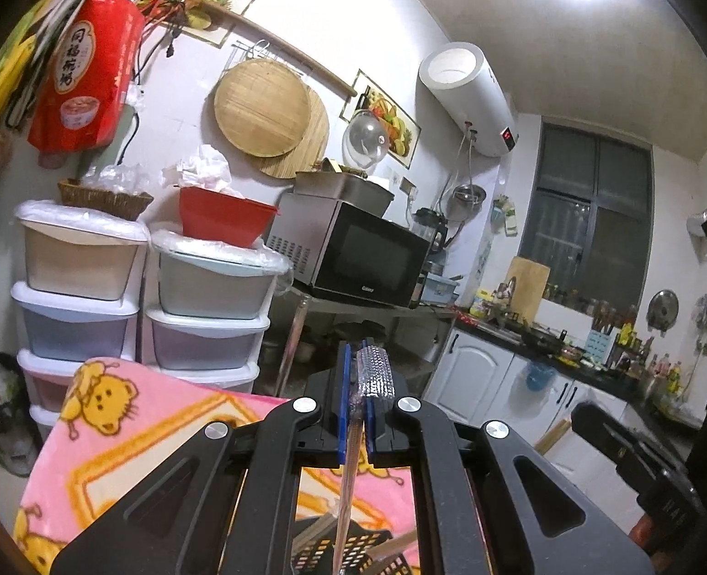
What is the distance between the camera and the spot at <284, 363>?
(a) 35.1 cm (b) 77.0 cm

b

Out of the spot at <167, 99> and the spot at <300, 69>, which one is the farther away?
(a) the spot at <300, 69> (b) the spot at <167, 99>

a

Looking at this photo, is the spot at <382, 120> farther from the camera than the spot at <296, 56>?
(a) No (b) Yes

b

how far apart the spot at <504, 248> and the spot at <296, 56>
(a) 82.6 cm (b) 127.0 cm (c) 195.4 cm (d) 53.7 cm

c

Along the viewing direction, how far away is the spot at <455, 162>?
(a) 182.7 cm (b) 281.7 cm (c) 118.5 cm

a

